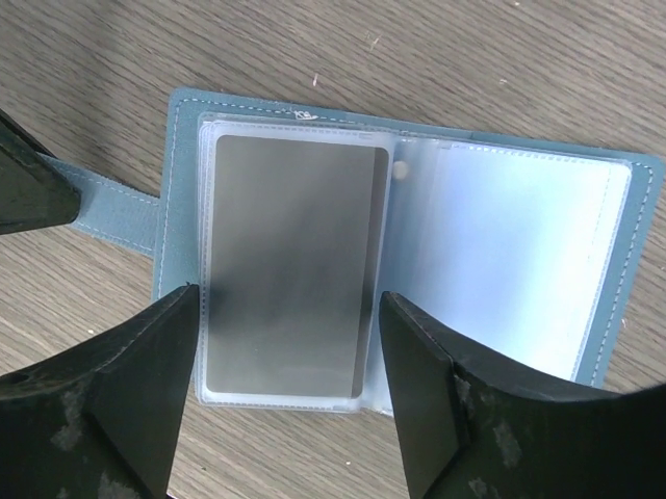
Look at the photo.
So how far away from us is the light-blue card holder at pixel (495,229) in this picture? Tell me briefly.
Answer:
The light-blue card holder sits 14.9 cm from the camera.
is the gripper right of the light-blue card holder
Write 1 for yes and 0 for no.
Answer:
0
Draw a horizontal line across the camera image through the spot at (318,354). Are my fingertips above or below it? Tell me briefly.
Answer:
The fingertips appear above the spot at (318,354) in the camera image.
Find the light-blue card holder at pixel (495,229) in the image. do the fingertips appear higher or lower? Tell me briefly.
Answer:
The fingertips are lower in the image.
